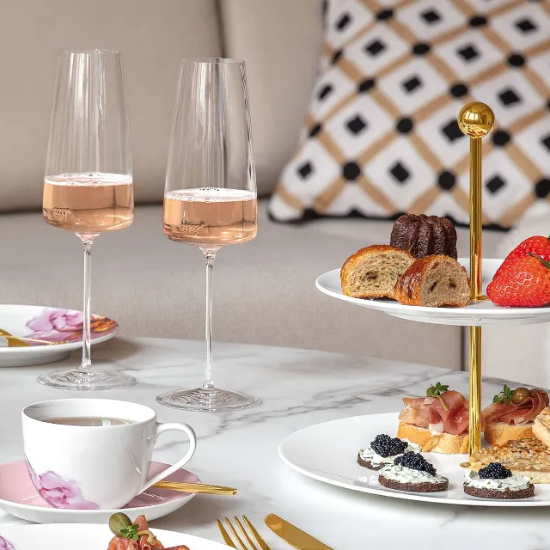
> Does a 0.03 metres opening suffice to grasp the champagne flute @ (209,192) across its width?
No.
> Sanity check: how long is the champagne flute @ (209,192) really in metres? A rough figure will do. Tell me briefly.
0.3 metres end to end.
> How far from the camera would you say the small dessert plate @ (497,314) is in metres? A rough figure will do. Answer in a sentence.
That's 1.3 metres.
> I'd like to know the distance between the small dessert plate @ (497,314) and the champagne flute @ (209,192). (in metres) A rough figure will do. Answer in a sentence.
My estimate is 0.3 metres.
